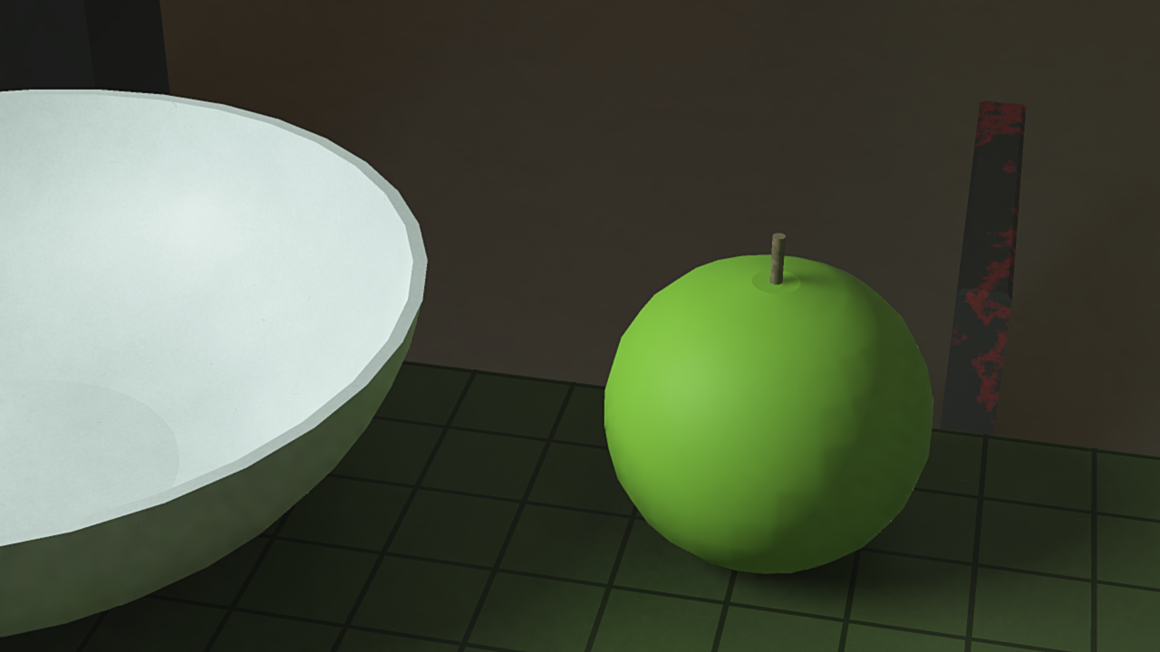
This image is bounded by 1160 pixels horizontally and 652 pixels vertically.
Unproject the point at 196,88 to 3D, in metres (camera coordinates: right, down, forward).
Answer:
(-0.497, -0.308, 2.543)

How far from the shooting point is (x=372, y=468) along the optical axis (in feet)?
1.430

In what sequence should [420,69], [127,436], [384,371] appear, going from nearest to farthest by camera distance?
[384,371], [127,436], [420,69]

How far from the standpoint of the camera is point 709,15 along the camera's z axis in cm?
276.4

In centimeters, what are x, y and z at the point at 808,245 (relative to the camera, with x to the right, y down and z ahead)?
(25.5, -8.9, 218.9)

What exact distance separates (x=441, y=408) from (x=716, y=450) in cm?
10.4

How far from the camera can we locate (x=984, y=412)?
5.072 ft

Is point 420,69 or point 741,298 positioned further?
point 420,69

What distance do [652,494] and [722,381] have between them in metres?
0.029

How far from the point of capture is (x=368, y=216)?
0.441 metres

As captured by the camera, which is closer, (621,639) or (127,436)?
(621,639)

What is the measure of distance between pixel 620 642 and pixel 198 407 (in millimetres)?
121

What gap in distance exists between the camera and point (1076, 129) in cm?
245.3

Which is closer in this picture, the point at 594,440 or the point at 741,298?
the point at 741,298

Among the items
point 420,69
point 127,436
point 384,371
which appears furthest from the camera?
point 420,69

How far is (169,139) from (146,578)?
15.7cm

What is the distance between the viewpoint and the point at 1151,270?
2.146 metres

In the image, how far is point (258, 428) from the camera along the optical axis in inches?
17.10

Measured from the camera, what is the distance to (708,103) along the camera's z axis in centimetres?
251.1

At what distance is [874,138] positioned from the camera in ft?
7.963

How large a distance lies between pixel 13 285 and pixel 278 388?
0.081 m

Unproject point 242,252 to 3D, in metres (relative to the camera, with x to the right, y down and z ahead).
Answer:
(-0.081, -0.018, 0.469)

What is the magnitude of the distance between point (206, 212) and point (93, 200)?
0.097ft
